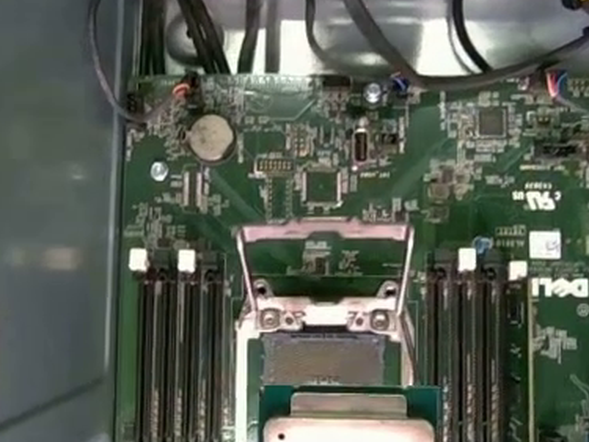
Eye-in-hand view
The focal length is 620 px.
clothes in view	no
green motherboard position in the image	column 495, row 167
